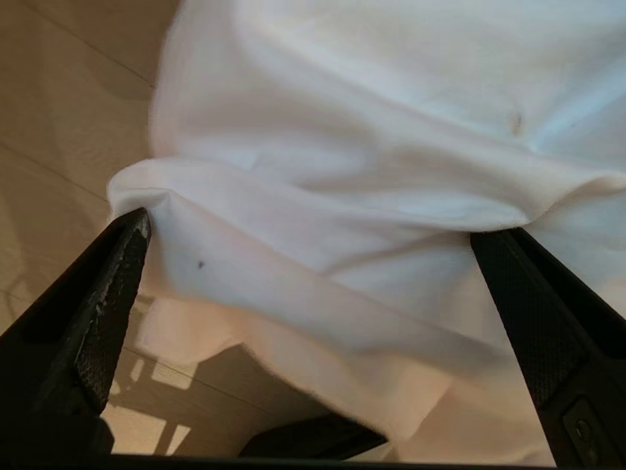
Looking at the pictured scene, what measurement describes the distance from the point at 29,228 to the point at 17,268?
69 mm

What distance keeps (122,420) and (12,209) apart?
0.399 metres

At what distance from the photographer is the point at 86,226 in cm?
66.3

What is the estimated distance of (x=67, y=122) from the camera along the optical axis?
2.054 feet

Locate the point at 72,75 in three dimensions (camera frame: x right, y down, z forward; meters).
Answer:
(-0.365, -0.243, 0.613)

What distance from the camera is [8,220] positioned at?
627 millimetres

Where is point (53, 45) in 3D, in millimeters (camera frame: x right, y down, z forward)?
(-385, -282, 598)

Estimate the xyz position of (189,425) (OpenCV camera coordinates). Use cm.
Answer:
(-22.6, 34.9, 75.1)

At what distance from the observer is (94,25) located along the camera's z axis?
0.608m

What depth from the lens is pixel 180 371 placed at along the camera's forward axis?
726 millimetres

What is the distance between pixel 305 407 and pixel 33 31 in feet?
2.523

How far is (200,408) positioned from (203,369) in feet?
0.256

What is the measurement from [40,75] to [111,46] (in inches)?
4.50

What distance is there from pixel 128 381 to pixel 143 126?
0.433 metres

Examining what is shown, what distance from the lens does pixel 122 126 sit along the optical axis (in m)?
0.652

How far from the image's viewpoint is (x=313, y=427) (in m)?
0.717

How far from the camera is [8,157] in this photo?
61.3cm

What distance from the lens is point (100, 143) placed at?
0.647 m
